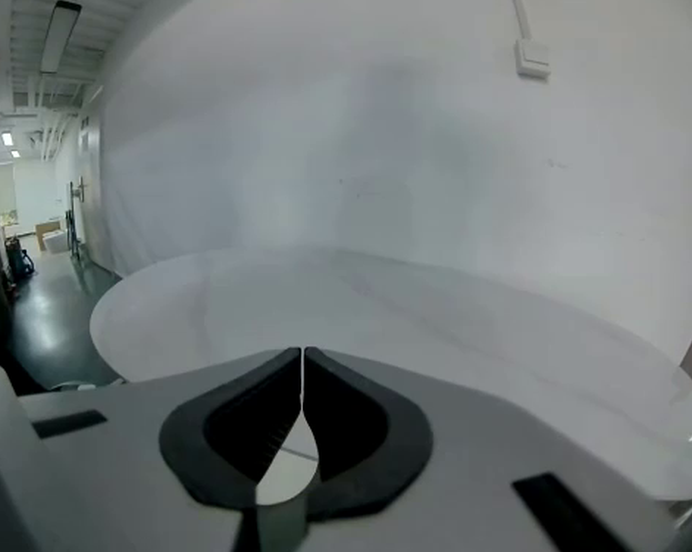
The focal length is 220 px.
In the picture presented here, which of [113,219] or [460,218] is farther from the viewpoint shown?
[113,219]

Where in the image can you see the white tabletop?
[422,301]

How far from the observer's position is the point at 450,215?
51.4cm

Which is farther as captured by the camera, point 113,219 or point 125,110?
point 113,219

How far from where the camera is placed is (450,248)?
541 millimetres

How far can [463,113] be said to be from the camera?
0.419m

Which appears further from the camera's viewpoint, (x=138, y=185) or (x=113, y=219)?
(x=113, y=219)

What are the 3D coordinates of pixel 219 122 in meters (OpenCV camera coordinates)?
(-0.459, -0.575, 0.623)

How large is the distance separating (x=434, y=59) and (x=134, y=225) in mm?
1863

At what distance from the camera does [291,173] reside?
60.9cm

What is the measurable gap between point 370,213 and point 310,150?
0.253 meters

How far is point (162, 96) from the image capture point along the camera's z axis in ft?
2.191

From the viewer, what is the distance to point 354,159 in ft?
1.765

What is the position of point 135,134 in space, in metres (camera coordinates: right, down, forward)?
(-1.286, -0.865, 0.824)

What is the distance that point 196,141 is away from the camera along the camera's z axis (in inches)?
27.02

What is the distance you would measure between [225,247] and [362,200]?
0.590 metres

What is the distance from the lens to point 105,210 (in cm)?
131.5

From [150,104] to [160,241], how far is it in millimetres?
820
